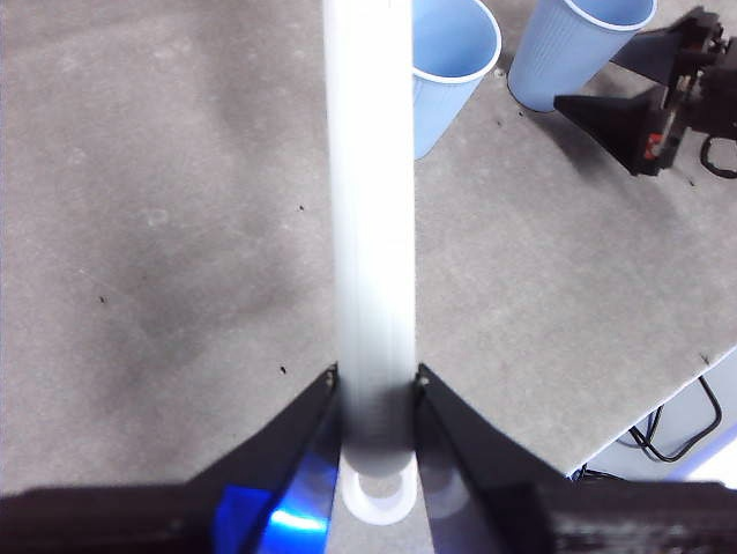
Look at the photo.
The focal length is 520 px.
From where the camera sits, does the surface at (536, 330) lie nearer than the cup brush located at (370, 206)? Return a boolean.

false

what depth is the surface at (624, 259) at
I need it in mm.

around 427 millimeters

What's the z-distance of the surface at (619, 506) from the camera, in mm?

around 54 millimeters

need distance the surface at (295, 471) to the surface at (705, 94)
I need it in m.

around 0.409 meters

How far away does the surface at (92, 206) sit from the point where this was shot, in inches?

around 14.5 inches

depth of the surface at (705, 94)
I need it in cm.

around 36.7 centimeters

